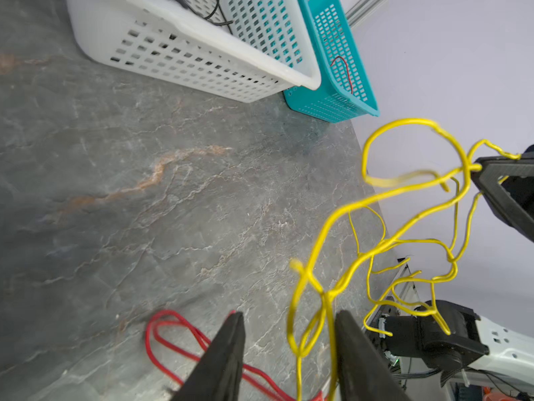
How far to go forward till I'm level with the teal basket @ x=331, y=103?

That'd be 15.0 in.

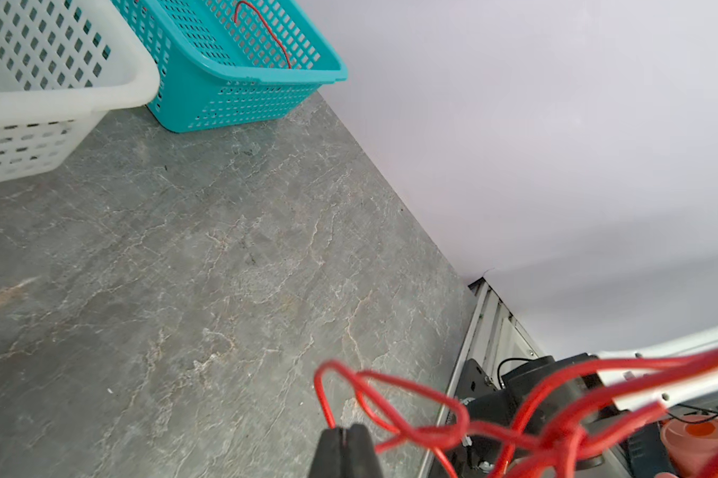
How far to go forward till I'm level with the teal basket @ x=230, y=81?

That'd be 10.8 in.

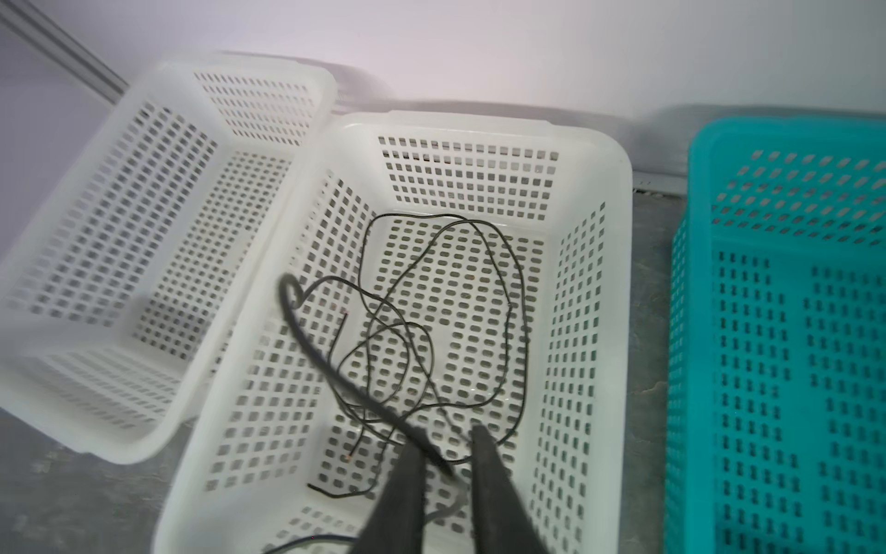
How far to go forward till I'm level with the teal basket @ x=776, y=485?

That'd be 2.9 in.

